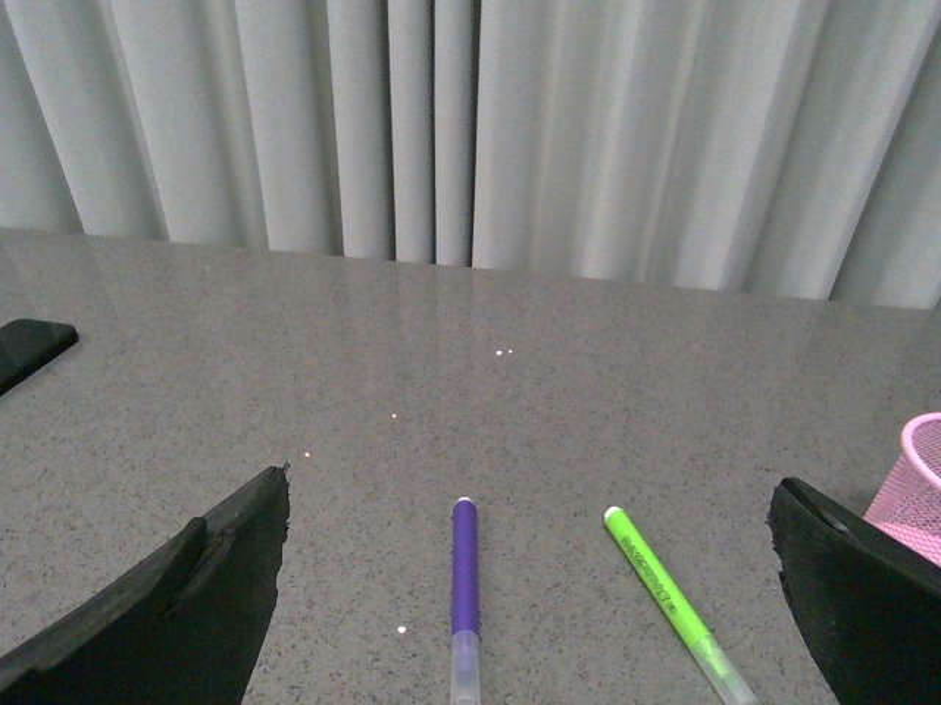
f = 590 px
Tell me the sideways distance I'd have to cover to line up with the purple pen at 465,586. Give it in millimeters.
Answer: 11 millimeters to the left.
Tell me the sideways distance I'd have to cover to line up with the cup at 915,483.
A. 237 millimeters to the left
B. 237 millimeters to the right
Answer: B
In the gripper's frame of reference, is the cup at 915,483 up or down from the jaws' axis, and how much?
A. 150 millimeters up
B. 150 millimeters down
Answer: B
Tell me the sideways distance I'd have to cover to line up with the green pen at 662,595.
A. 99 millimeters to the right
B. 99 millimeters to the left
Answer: A
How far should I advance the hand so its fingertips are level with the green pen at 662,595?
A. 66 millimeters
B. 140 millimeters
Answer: B
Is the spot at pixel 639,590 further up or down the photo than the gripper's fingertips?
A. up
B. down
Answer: B
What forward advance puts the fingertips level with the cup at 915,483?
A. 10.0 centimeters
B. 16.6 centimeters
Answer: B
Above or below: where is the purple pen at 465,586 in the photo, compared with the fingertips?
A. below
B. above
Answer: A
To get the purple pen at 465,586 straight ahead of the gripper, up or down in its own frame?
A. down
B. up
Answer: A
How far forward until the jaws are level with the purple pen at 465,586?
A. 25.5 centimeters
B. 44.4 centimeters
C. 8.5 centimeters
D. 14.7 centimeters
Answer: D
